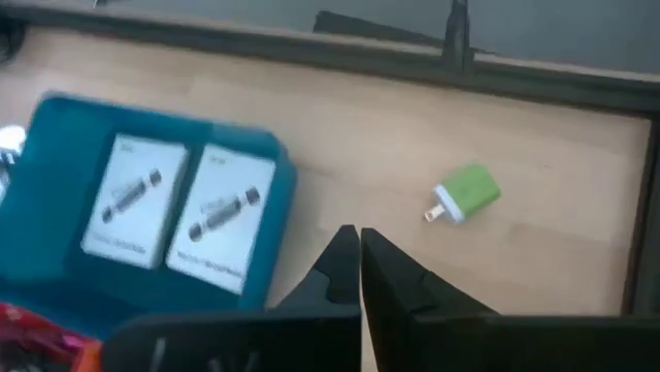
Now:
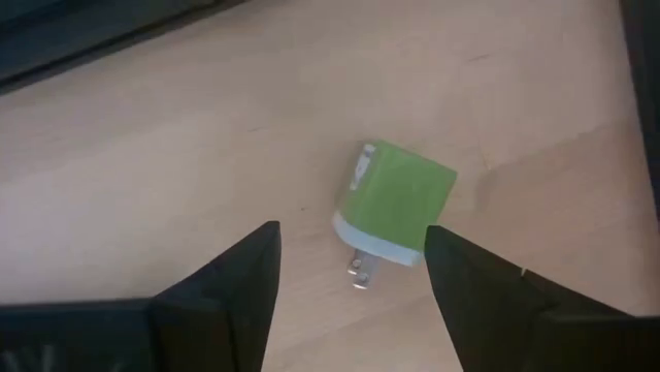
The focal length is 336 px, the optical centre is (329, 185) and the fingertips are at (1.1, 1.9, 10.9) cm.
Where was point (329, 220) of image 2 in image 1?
[431, 188]
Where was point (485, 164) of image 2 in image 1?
[520, 219]
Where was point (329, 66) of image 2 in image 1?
[473, 129]
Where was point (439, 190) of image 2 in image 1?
[489, 194]
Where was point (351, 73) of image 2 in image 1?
[480, 137]
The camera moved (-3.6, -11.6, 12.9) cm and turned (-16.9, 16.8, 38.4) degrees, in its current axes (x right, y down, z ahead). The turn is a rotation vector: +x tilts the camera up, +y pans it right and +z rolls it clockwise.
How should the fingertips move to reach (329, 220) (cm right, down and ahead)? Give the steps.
Same point in image 1: (431, 188)
Lens distortion: small
With the camera's turn undone = (431, 188) rotated by (16.9, -16.8, -38.4) degrees = (285, 60)
Shift in y = 60 - 220 = -160 px
Pixels from centre = 60 - 185 = -125 px
Depth = (focal length · move down - pixels from centre · move ahead) / shift = (336 · (-11.6) - (-125) · 12.9) / (-160) = (-3897.6 - (-1612.5)) / (-160) = -2285.1 / (-160) = 14.3 cm
Right of the camera = (x - centre x) · depth / focal length = (329 - 329) · 14.3 / 336 = 0.0 cm
Down from the camera = (y - centre y) · depth / focal length = (220 - 185) · 14.3 / 336 = 1.5 cm
Offset = (right, down, depth) - fingertips = (0.0, 1.5, 14.3) - (1.1, 1.9, 10.9) = (-1.1, -0.4, 3.4) cm
Would the fingertips close on that exact spot? no
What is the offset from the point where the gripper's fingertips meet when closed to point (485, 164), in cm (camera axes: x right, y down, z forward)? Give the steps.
Same point in image 1: (520, 219)
Lens distortion: small
With the camera's turn undone = (520, 219) rotated by (16.9, -16.8, -38.4) degrees = (368, 37)
Shift in y = 37 - 164 = -127 px
Pixels from centre = 37 - 185 = -148 px
Depth = (focal length · move down - pixels from centre · move ahead) / shift = (336 · (-11.6) - (-148) · 12.9) / (-127) = (-3897.6 - (-1909.2)) / (-127) = -1988.4 / (-127) = 15.7 cm
Right of the camera = (x - centre x) · depth / focal length = (485 - 329) · 15.7 / 336 = 7.3 cm
Down from the camera = (y - centre y) · depth / focal length = (164 - 185) · 15.7 / 336 = -1.0 cm
Offset = (right, down, depth) - fingertips = (7.3, -1.0, 15.7) - (1.1, 1.9, 10.9) = (6.2, -2.9, 4.8) cm
Would the fingertips close on that exact spot? no
